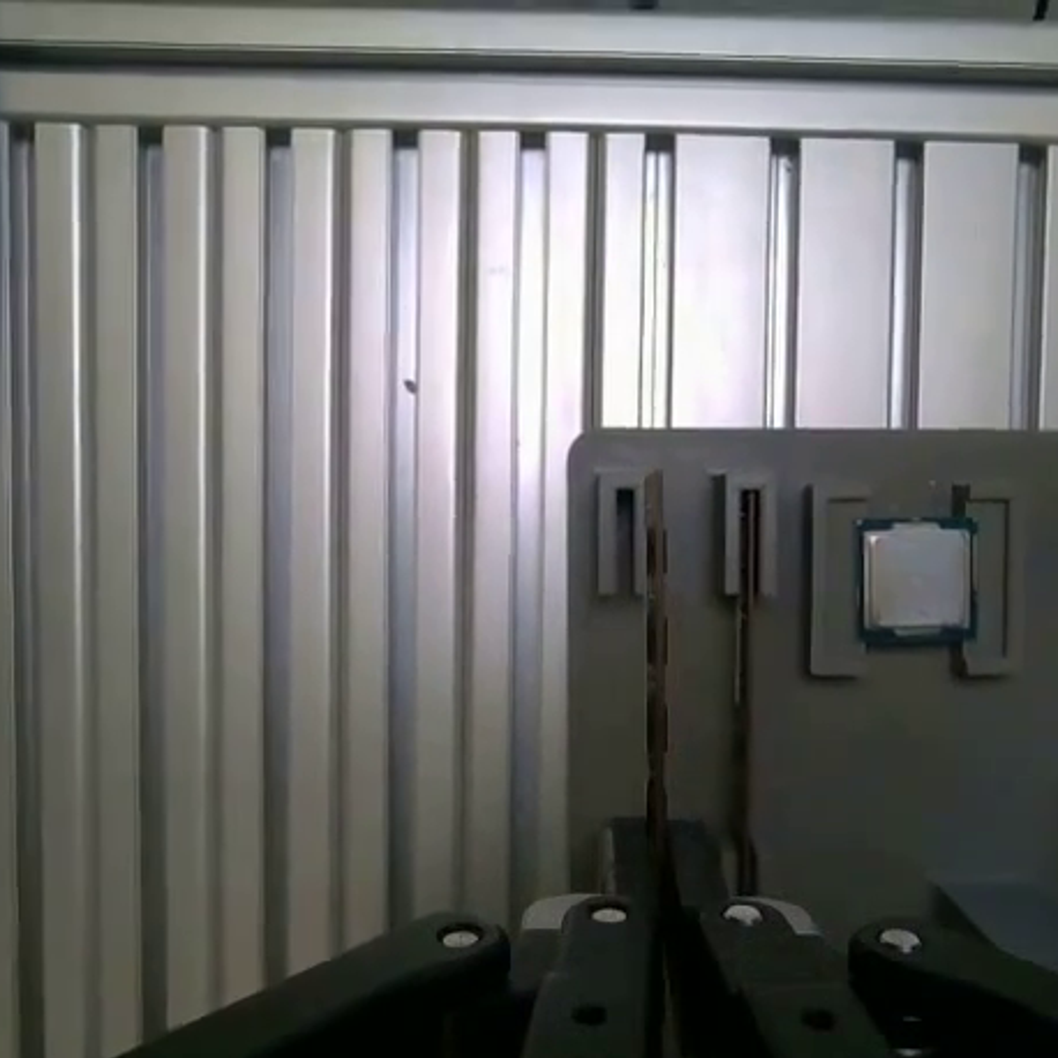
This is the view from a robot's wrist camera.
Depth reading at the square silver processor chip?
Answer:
27.1 centimetres.
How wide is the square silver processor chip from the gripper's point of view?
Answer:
3.3 centimetres.
